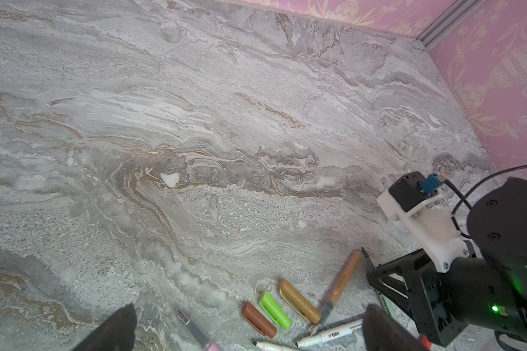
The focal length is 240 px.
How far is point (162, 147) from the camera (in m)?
0.292
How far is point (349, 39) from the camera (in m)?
0.539
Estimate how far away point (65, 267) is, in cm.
21.8
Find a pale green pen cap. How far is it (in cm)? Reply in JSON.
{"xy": [267, 302], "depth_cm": 25.9}
